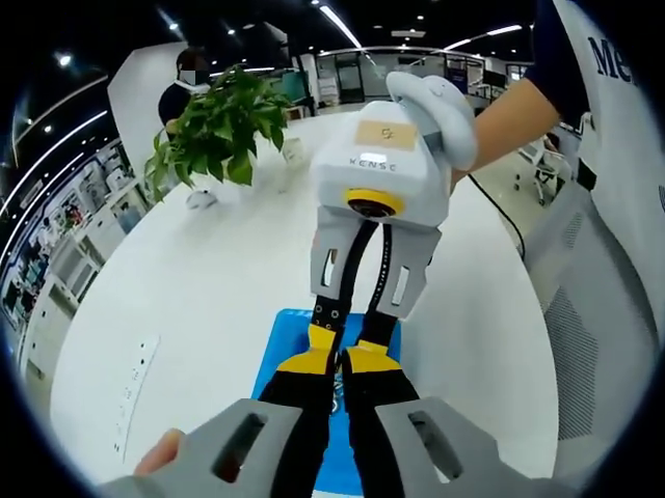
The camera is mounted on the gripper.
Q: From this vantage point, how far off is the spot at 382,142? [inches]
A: Approx. 3.2 in.
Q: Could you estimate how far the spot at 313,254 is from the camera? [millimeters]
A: Approx. 160 mm.
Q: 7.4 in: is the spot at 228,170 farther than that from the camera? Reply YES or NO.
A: YES.
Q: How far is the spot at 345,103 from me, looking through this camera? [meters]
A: Approx. 5.374 m.
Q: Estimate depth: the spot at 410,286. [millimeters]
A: Approx. 137 mm.
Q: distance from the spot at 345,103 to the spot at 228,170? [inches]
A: Approx. 255.1 in.
